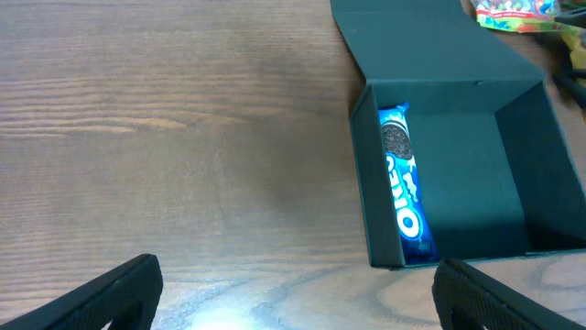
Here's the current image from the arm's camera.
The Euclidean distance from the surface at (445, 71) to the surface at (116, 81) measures 15 inches.
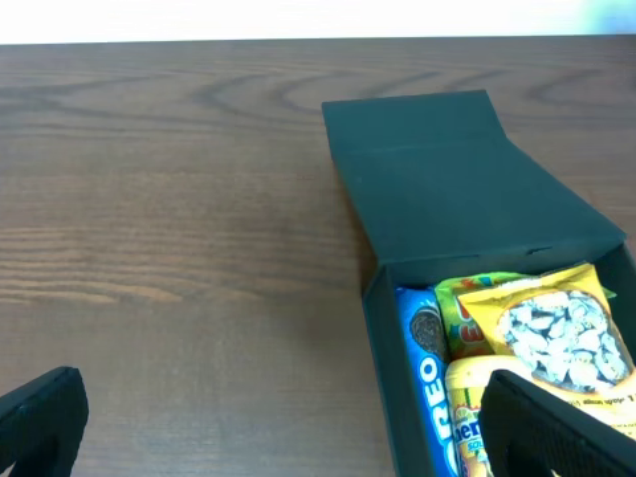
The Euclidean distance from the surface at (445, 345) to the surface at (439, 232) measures 4 inches.
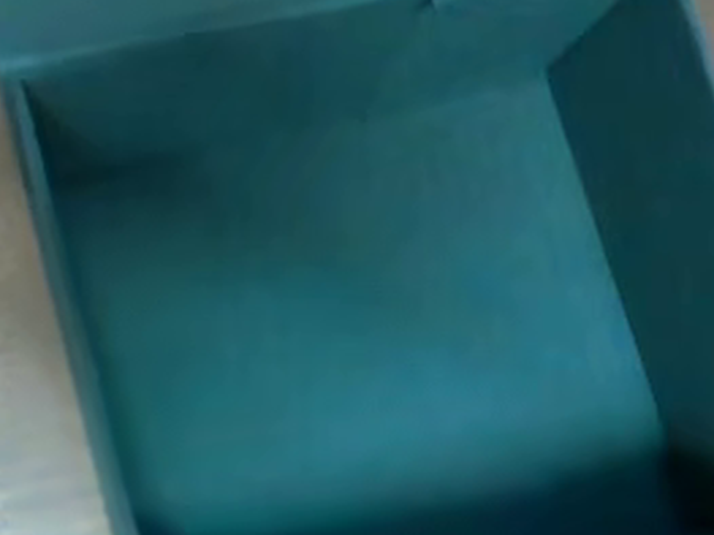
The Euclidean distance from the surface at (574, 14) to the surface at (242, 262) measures 5 inches.
